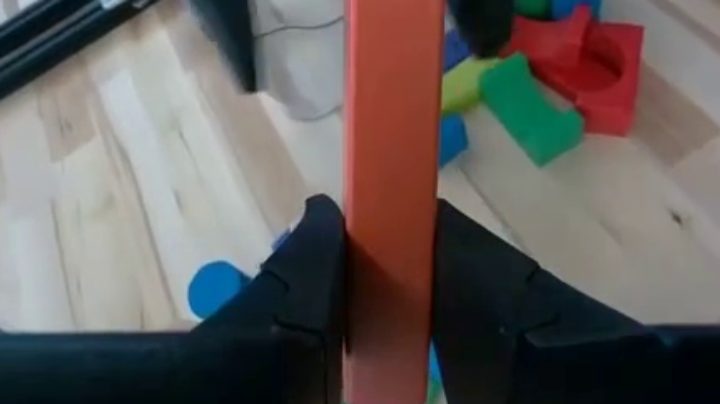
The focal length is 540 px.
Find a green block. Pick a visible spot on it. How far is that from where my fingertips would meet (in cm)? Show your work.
Where the fingertips would meet: at (379, 229), depth ~ 11.0 cm
Green block: at (545, 127), depth ~ 31.0 cm
Forward = object depth - fingertip depth = 31.0 - 11.0 = 20.0 cm
Right of the fingertips ~ 11.4 cm
Down from the fingertips ~ -2.3 cm
Total distance = sqrt(forward**2 + right**2 + down**2) = sqrt(20.0**2 + 11.4**2 + (-2.3)**2) = 23.1 cm
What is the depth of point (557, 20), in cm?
33.9
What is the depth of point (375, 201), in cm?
8.7
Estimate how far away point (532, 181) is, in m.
0.323
